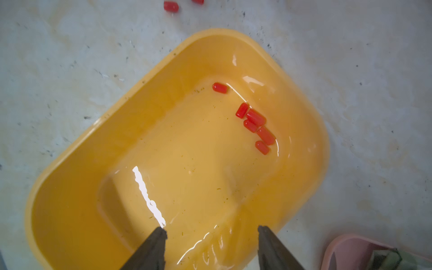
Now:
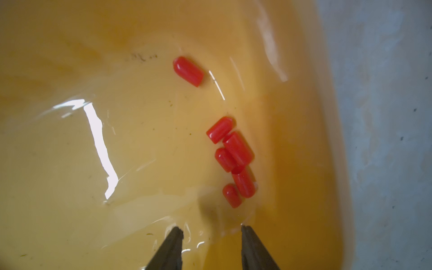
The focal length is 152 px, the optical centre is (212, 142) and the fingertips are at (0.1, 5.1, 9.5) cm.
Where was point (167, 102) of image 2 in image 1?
[212, 106]
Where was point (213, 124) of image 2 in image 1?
[238, 109]
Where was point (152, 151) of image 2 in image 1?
[209, 131]
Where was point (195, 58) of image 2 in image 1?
[221, 82]
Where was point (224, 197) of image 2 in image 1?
[257, 149]
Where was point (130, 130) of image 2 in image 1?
[197, 123]
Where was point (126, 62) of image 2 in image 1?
[192, 95]
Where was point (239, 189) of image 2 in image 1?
[265, 141]
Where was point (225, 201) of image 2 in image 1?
[258, 151]
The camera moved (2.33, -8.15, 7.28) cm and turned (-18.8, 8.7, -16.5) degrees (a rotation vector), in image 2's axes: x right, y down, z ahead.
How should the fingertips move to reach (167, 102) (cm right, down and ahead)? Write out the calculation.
Match in image 1: (212, 106)
Lens distortion: small
Without the rotation = (212, 106) rotated by (18.8, -8.7, 16.5) degrees = (207, 45)
Parallax in y = 45 - 102 = -57 px
Pixels from centre = 45 - 142 = -97 px
Depth = (focal length * move down - pixels from centre * move ahead) / parallax = (152 * (-8.15) - (-97) * 7.28) / (-57) = (-1238.8 - (-706.16)) / (-57) = -532.64 / (-57) = 9.3 cm
Right of the camera ~ -2.8 cm
Down from the camera ~ -2.3 cm
From the fingertips = (right, down, depth) - fingertips = (-2.8, -2.3, 9.3) - (0.1, 5.1, 9.5) = (-2.9, -7.4, -0.2) cm
Between the fingers? no
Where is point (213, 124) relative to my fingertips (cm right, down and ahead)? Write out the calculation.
Match in image 1: (238, 109)
Lens distortion: small
Without the rotation = (238, 109) rotated by (18.8, -8.7, 16.5) degrees = (233, 59)
Parallax in y = 59 - 124 = -65 px
Pixels from centre = 59 - 142 = -83 px
Depth = (focal length * move down - pixels from centre * move ahead) / parallax = (152 * (-8.15) - (-83) * 7.28) / (-65) = (-1238.8 - (-604.24)) / (-65) = -634.56 / (-65) = 9.8 cm
Right of the camera = (x - centre x) * depth / focal length = (213 - 212) * 9.8 / 152 = 0.1 cm
Down from the camera = (y - centre y) * depth / focal length = (124 - 142) * 9.8 / 152 = -1.2 cm
From the fingertips = (right, down, depth) - fingertips = (0.1, -1.2, 9.8) - (0.1, 5.1, 9.5) = (0.0, -6.3, 0.3) cm
Between the fingers? no
